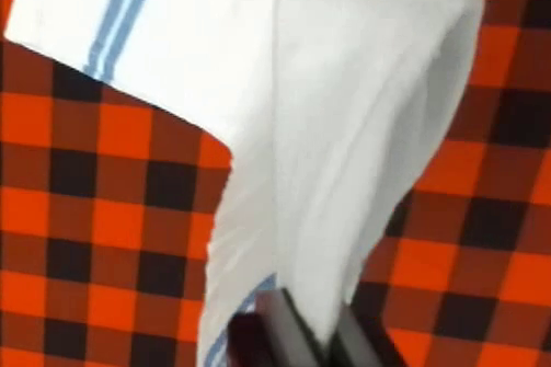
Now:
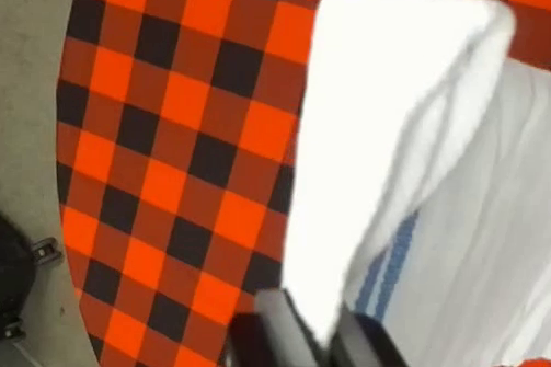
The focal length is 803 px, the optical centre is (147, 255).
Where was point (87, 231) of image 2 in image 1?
out of view
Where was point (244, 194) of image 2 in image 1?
out of view
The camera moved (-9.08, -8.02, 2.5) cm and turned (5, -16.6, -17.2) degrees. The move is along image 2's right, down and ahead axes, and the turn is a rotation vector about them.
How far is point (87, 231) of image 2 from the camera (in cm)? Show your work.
Same point in image 1: out of view, so can't triangulate
Depth ≈ 80.7 cm
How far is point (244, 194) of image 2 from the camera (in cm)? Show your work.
Same point in image 1: out of view, so can't triangulate
Depth ≈ 69.1 cm
